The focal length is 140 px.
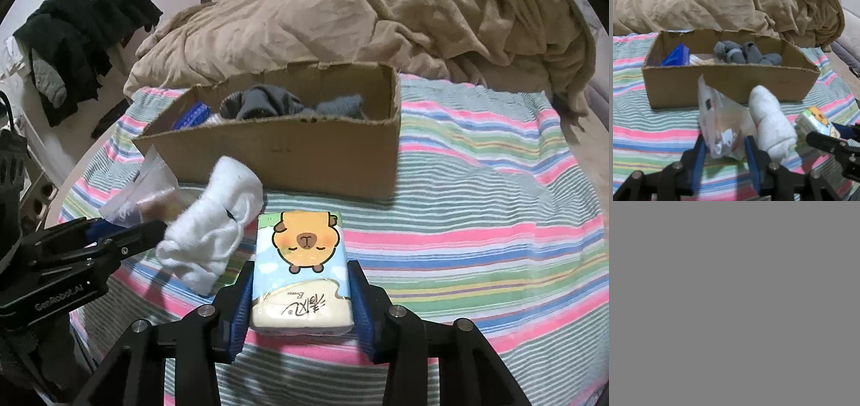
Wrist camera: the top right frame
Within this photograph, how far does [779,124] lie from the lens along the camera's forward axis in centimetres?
12.5

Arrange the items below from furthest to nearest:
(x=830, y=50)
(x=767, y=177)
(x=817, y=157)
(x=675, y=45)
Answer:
1. (x=830, y=50)
2. (x=675, y=45)
3. (x=817, y=157)
4. (x=767, y=177)

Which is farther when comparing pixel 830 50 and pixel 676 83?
pixel 830 50

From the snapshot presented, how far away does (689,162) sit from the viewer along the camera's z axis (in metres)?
0.08

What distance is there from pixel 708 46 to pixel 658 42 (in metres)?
0.09

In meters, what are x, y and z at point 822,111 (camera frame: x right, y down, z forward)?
(0.179, 0.020, 0.246)

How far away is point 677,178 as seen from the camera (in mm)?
65

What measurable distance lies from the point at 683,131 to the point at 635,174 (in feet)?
0.30

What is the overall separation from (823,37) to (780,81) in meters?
0.58

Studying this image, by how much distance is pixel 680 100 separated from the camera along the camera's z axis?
0.521ft

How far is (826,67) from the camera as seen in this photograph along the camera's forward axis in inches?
15.76

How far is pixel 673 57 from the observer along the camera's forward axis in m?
0.17

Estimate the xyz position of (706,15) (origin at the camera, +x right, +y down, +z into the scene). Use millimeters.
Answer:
(-76, -234, 323)

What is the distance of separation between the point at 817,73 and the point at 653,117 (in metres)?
0.24

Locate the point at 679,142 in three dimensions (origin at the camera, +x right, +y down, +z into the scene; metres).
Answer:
(-0.061, 0.046, 0.137)

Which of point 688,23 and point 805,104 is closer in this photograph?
point 805,104

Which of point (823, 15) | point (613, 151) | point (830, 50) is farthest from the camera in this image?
point (830, 50)

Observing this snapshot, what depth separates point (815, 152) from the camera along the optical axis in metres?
0.17

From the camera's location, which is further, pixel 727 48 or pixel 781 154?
pixel 727 48

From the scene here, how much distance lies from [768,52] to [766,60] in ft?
0.21

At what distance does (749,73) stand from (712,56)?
0.276ft

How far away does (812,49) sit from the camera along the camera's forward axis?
44.5cm

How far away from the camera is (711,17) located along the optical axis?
0.33m
